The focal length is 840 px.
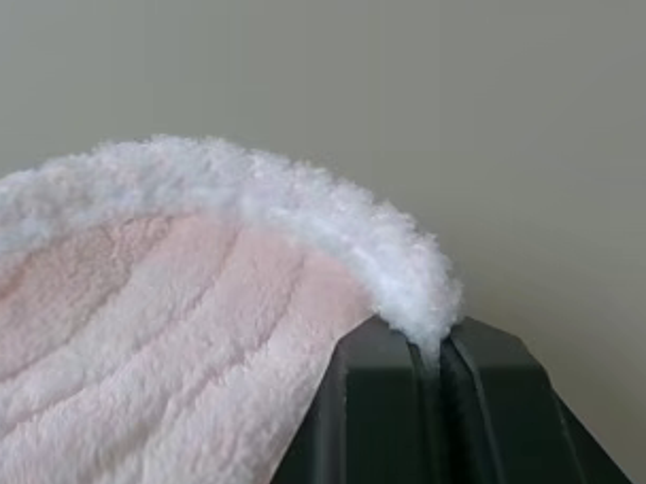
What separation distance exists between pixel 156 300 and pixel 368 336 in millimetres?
31

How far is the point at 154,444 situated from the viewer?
0.090 metres

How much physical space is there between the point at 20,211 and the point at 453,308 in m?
0.057

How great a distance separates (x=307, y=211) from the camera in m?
0.106

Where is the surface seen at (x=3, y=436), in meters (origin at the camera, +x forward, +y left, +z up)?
(0.090, 0.034, -0.021)

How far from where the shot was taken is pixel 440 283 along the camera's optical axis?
3.47 inches

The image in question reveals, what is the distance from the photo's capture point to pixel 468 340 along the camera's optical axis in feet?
0.269

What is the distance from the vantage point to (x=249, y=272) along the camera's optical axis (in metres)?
0.104

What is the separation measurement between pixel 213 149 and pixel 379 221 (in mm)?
28

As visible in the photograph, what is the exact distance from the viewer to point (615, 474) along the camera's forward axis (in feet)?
0.220

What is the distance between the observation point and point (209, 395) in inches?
3.69

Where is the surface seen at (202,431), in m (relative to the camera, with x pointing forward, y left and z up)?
(0.090, 0.013, -0.020)

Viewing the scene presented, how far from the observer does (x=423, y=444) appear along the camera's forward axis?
2.71 inches

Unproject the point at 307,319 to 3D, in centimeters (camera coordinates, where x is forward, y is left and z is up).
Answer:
(10.0, 0.2, -0.9)

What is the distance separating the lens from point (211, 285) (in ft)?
0.338

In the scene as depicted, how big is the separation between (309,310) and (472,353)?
2.7 cm
